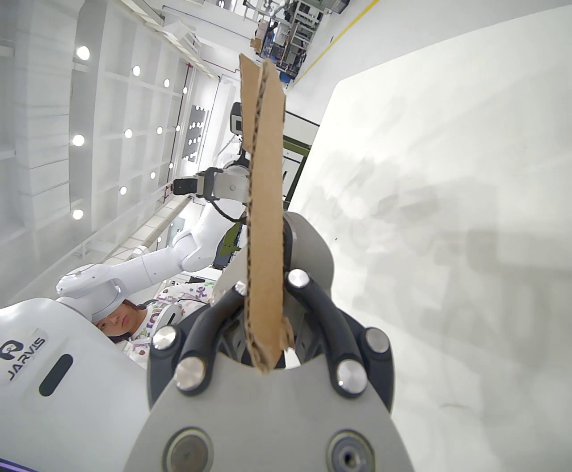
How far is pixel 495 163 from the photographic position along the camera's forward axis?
158mm

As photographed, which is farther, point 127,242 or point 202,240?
point 127,242

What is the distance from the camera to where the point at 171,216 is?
5933mm

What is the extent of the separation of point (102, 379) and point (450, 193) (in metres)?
0.589

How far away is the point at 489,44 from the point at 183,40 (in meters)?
5.767

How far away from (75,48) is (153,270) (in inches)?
189.46

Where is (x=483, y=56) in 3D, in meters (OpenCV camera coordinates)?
(0.194, -0.156, 0.184)

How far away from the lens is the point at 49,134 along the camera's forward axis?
337.8 cm

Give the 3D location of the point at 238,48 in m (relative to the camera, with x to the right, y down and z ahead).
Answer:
(-0.988, -3.919, 4.753)

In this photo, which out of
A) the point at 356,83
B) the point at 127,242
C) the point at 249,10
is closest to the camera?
the point at 356,83

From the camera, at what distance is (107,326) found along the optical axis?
73.1 cm

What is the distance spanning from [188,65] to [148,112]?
1.838m

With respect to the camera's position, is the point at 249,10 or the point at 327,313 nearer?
the point at 327,313

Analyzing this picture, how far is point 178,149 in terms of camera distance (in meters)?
6.222

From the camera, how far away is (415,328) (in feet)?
0.621

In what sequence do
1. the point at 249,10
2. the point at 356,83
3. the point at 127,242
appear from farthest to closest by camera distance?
the point at 127,242, the point at 249,10, the point at 356,83

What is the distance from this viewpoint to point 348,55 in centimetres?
228.9

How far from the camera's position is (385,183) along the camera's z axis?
0.949 ft

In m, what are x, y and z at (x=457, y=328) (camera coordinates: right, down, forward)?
(0.137, 0.085, 0.155)

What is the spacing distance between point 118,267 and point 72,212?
5186 millimetres

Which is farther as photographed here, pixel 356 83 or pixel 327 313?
pixel 356 83

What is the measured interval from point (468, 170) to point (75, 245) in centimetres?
596.7

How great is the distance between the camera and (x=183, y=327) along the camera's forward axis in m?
0.076
